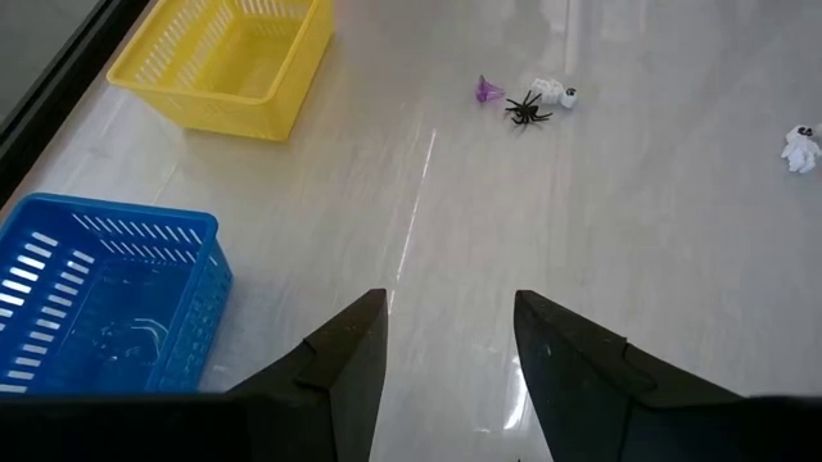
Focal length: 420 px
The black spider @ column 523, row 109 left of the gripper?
Nope
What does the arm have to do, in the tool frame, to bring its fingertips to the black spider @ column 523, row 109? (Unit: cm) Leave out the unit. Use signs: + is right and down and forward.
7.1, -3.8, 22.9
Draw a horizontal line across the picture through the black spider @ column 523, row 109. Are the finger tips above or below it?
Below
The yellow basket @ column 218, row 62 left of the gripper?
Yep
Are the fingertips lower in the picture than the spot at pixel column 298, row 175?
Yep
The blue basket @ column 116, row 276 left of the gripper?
Yep
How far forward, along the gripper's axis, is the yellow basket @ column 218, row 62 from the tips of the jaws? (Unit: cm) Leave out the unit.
27.0
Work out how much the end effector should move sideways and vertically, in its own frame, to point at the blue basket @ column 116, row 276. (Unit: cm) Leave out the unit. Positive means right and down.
-20.1, 5.9
